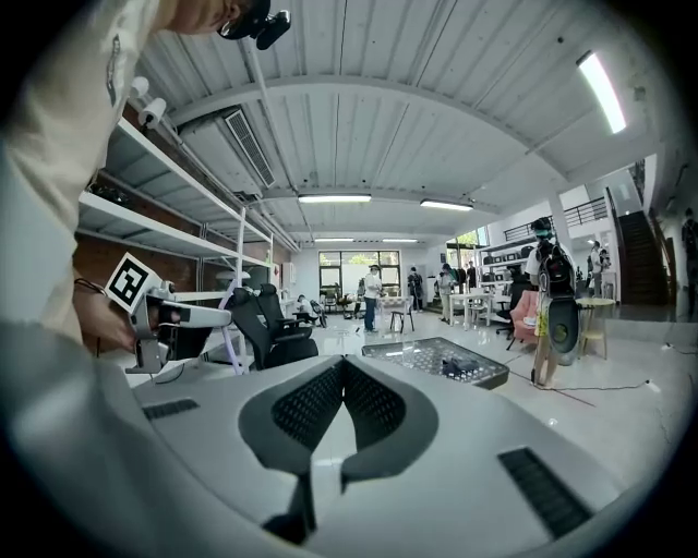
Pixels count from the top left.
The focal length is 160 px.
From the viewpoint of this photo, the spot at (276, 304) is 249 centimetres away.
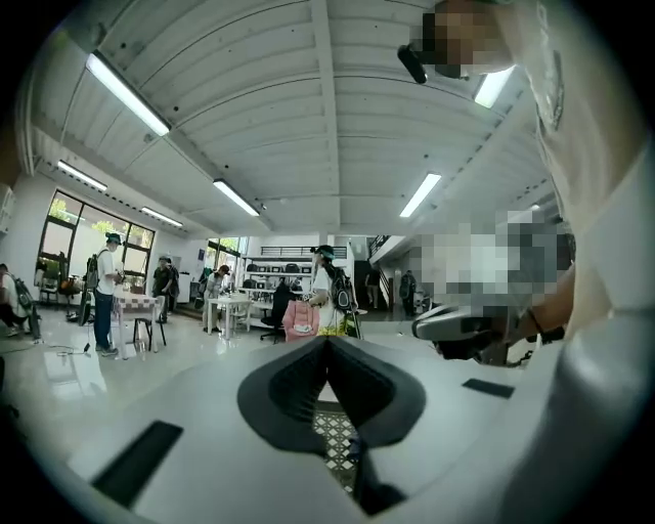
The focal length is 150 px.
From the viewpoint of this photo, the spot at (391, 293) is 471 centimetres away.
